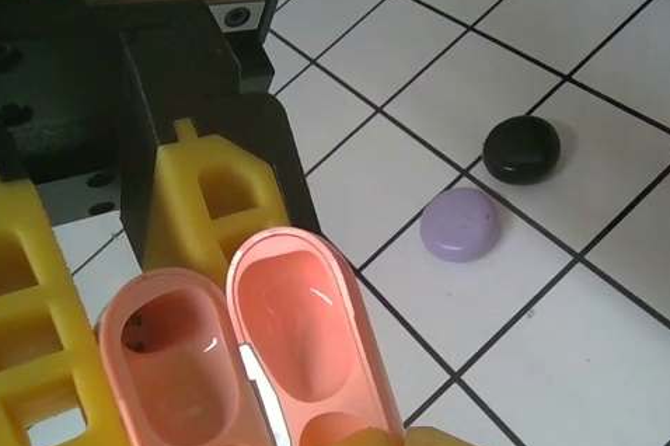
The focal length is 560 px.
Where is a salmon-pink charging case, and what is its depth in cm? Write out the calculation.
Pixel: (237, 384)
Edge pixels: (123, 416), (372, 328)
Size in the image = sqrt((372 - 123)**2 + (416 - 328)**2) = 264 px
Actual size ~ 4.1 cm
Depth = focal length * actual size / size in the image = 560 * 4.1 / 264 = 8.7 cm
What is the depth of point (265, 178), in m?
0.104
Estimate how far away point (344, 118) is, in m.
0.444
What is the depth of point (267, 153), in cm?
10.6
